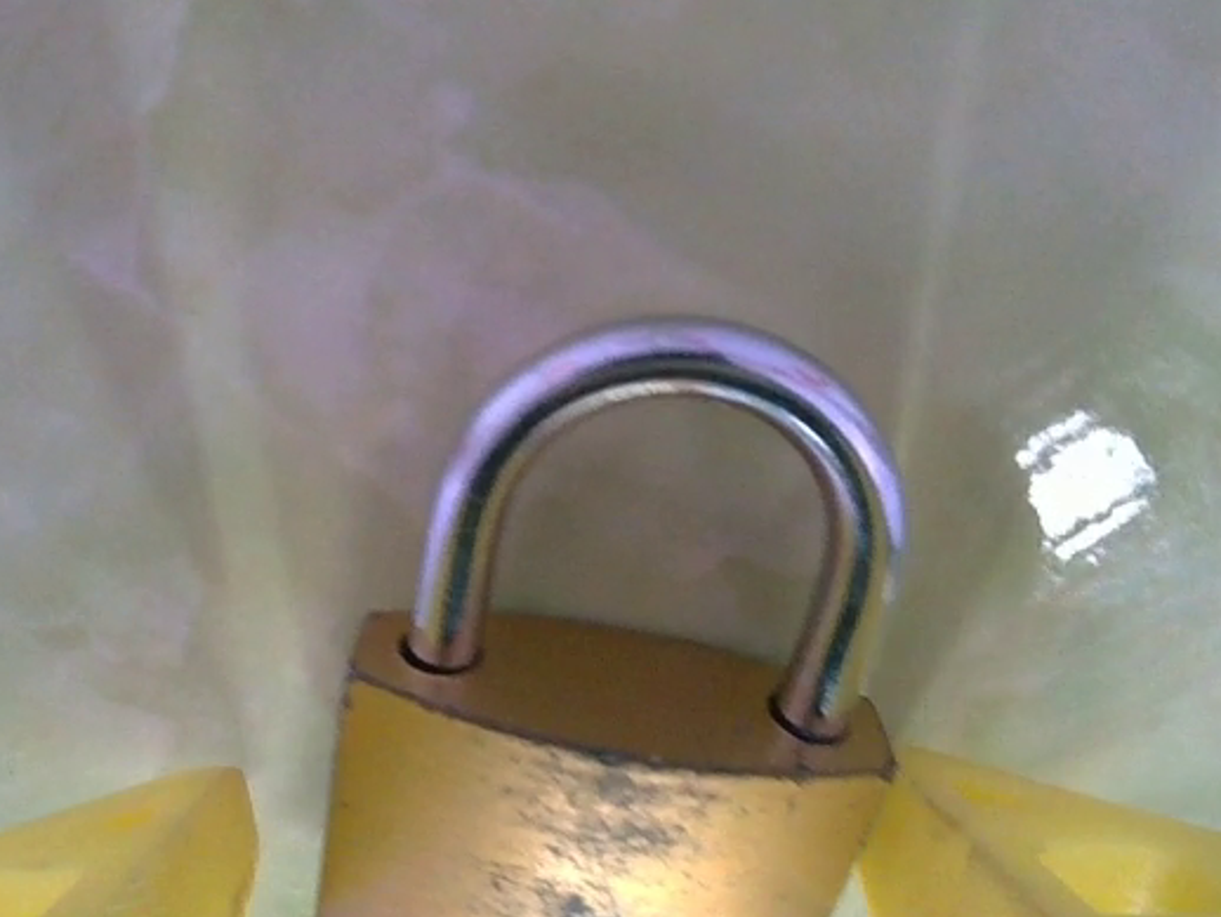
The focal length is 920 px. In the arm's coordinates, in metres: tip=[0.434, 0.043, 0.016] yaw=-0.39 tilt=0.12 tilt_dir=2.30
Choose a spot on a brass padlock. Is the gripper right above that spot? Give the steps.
Brass padlock: at (599, 830)
Spot straight below the gripper: (551, 802)
Offset right in the image: about 0.006 m
Offset up in the image: about 0.010 m, ignoring height (the point only appears below the landing spot because of the viewpoint)
Image right, in the arm's axes = (cos(yaw), sin(yaw)) = (cos(-0.39), sin(-0.39)) = (0.925, -0.380)
Image up, in the arm's axes = (-sin(yaw), cos(yaw)) = (0.380, 0.925)
Move = offset right * image right + offset up * image up = 0.006 * (0.925, -0.380) + 0.010 * (0.380, 0.925) = (0.009, 0.007) m
New position = tip + move = (0.434, 0.043) + (0.009, 0.007) = (0.443, 0.050) m
Length of the move = sqrt(0.009^2 + 0.007^2) = 0.011 m
Lined up (within 0.02 m)? 0.011 < 0.02, so yes
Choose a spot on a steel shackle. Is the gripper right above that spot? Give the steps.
Steel shackle: at (658, 465)
Spot straight below the gripper: (551, 802)
Offset right in the image: about 0.010 m
Offset up in the image: about 0.036 m
Image right, in the arm's axes = (cos(yaw), sin(yaw)) = (cos(-0.39), sin(-0.39)) = (0.925, -0.380)
Image up, in the arm's axes = (-sin(yaw), cos(yaw)) = (0.380, 0.925)
Move = offset right * image right + offset up * image up = 0.010 * (0.925, -0.380) + 0.036 * (0.380, 0.925) = (0.023, 0.029) m
New position = tip + move = (0.434, 0.043) + (0.023, 0.029) = (0.457, 0.072) m
Length of the move = sqrt(0.023^2 + 0.029^2) = 0.037 m
Lined up (within 0.02 m)? 0.037 >= 0.02, so no
